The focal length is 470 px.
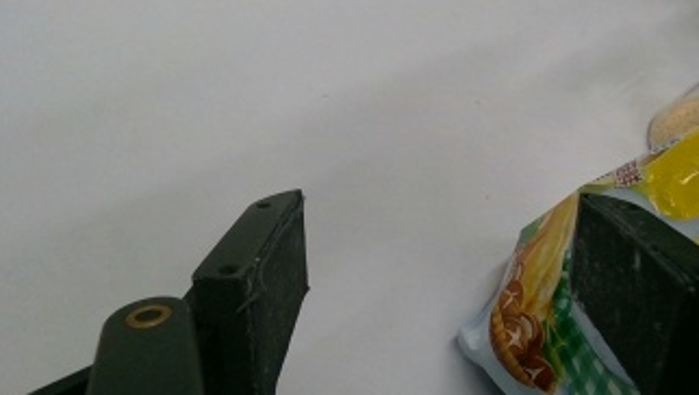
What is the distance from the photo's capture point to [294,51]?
0.245 meters

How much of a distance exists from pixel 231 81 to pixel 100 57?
0.054 m

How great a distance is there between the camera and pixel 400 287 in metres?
0.195

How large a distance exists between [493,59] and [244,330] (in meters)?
0.255

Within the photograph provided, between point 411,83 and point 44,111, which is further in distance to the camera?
point 411,83

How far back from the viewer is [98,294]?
16.8 cm

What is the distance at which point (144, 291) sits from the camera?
0.172 m

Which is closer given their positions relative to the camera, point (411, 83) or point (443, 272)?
point (443, 272)

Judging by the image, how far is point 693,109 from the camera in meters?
0.262

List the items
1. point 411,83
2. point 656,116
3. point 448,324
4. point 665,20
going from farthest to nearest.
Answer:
point 665,20
point 656,116
point 411,83
point 448,324

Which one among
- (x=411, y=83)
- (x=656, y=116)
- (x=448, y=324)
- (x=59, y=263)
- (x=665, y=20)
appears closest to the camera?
(x=59, y=263)

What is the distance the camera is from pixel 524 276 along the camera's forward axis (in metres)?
0.161

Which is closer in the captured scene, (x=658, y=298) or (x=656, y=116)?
(x=658, y=298)

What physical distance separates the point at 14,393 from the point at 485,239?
0.183 metres

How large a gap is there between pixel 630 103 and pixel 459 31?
0.403 ft

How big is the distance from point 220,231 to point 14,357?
0.074 meters

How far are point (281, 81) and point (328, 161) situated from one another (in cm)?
4.9

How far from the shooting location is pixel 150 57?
22.3 cm

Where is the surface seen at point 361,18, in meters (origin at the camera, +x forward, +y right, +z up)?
(0.269, 0.007, 0.100)

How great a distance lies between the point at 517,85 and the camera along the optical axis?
0.274 meters

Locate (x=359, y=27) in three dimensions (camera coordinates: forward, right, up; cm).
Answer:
(26.5, 0.6, 9.4)

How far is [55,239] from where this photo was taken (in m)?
0.174

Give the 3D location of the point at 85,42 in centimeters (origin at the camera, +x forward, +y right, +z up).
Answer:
(21.9, -11.4, 6.7)
